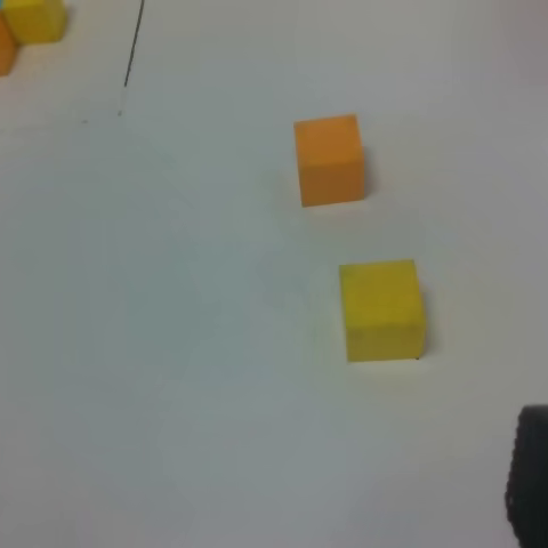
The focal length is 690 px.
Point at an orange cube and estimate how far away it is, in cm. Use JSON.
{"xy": [330, 159], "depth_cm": 43.0}
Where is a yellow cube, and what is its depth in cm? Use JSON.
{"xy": [384, 309], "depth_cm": 36.0}
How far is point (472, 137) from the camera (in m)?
0.47
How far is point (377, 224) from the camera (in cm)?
44.0
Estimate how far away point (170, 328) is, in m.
0.42
